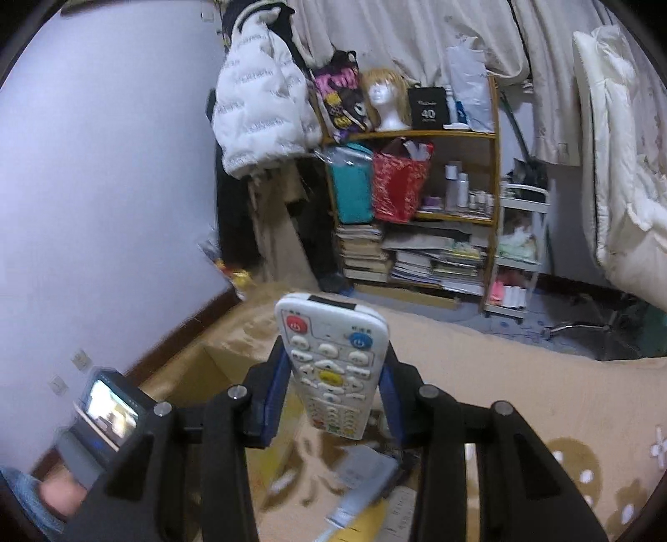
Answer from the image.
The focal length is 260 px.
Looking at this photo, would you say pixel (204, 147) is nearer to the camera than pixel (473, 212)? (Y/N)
N
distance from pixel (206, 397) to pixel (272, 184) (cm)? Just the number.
92.5
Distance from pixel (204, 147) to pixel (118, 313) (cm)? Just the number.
92.0
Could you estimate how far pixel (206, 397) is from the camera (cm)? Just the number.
32.9
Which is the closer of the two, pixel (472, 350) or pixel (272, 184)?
pixel (472, 350)
